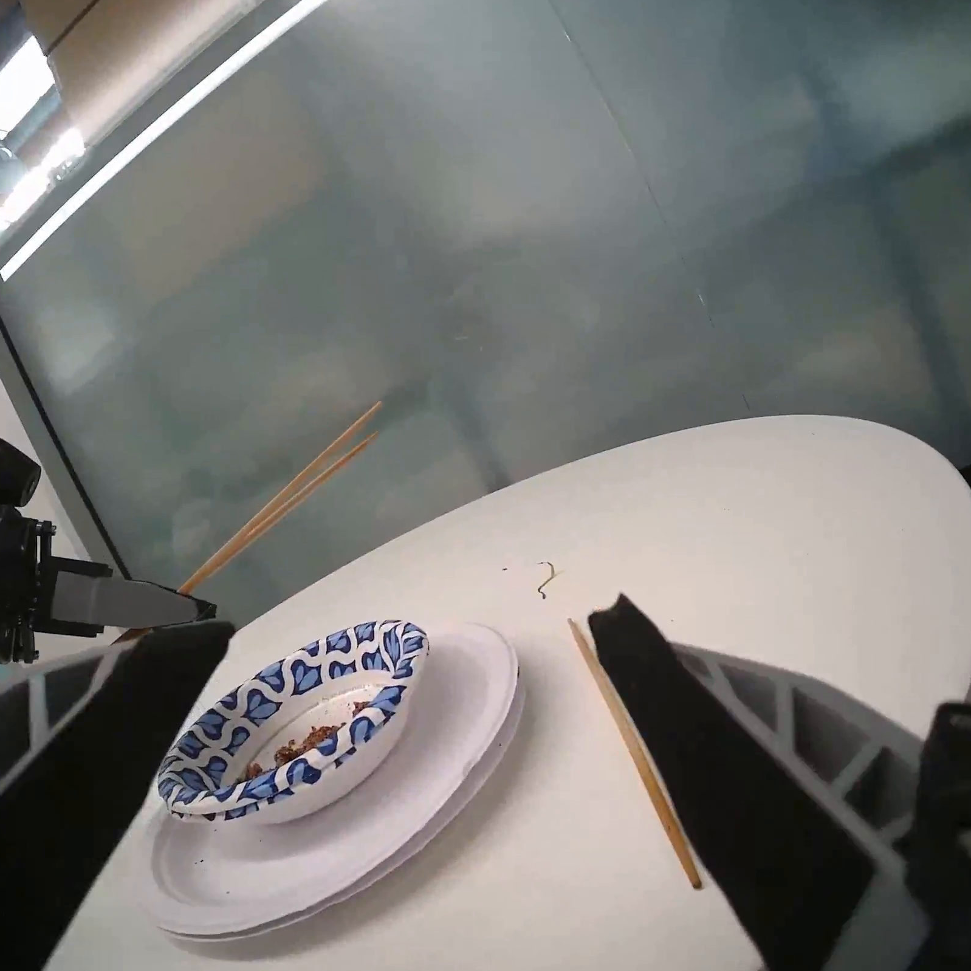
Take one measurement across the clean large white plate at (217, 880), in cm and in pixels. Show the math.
Actual span ≈ 21.5 cm
Edges: (153, 919), (516, 682)
Span in the image = √((516 − 153)² + (919 − 682)²) = 434 px
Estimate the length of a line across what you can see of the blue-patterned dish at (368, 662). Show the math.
Actual span ≈ 15.6 cm
Edges: (170, 811), (424, 659)
Span in the image = √((424 − 170)² + (811 − 659)²) = 296 px
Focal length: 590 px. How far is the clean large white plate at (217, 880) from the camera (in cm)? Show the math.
Depth = focal length × actual span ÷ span in the image = 590 × 21.5 ÷ 434 = 29.2 cm
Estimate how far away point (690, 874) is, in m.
0.18
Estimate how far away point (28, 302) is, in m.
1.30
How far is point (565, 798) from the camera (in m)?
0.25
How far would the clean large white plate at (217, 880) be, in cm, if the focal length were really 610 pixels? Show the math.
Depth = focal length × actual span ÷ span in the image = 610 × 21.5 ÷ 434 = 30.2 cm
